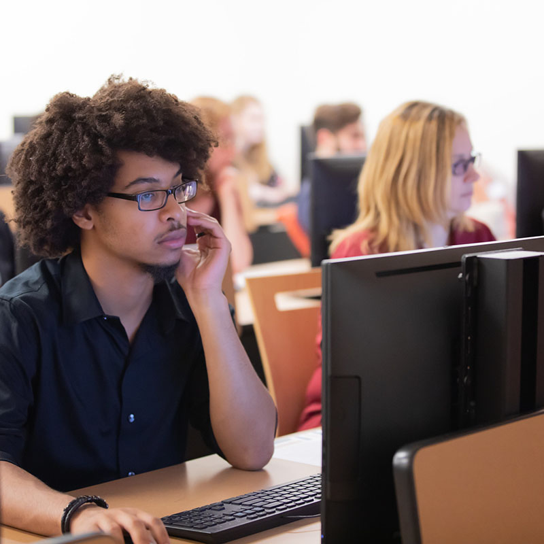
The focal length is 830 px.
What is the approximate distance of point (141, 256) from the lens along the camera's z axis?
1.49 metres

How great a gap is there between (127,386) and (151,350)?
0.08m

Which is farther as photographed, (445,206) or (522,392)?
(445,206)

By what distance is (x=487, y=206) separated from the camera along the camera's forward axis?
5.23 meters

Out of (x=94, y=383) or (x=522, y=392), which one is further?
(x=94, y=383)

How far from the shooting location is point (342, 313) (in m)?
0.91

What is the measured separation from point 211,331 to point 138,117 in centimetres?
41

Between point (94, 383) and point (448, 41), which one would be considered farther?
point (448, 41)

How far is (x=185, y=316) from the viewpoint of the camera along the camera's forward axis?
61.4 inches

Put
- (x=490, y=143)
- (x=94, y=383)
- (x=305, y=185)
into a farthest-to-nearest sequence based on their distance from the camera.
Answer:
1. (x=490, y=143)
2. (x=305, y=185)
3. (x=94, y=383)

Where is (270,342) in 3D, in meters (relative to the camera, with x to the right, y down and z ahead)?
(0.00, 0.18, 2.06)

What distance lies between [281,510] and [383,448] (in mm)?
301

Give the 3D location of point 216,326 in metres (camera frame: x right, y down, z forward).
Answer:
(-0.10, 0.10, 1.49)

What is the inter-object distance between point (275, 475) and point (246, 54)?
17.5ft

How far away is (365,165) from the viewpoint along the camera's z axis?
2.45 m

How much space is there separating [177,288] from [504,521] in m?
0.85

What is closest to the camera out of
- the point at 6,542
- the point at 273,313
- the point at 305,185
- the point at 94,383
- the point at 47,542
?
the point at 47,542

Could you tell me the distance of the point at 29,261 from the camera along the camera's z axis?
173 centimetres

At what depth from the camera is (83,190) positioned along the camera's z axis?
4.86 ft

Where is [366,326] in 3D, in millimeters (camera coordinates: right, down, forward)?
(105, 61, 927)

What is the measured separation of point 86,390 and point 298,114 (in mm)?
5465

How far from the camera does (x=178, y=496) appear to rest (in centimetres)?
131

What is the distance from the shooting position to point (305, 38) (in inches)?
254
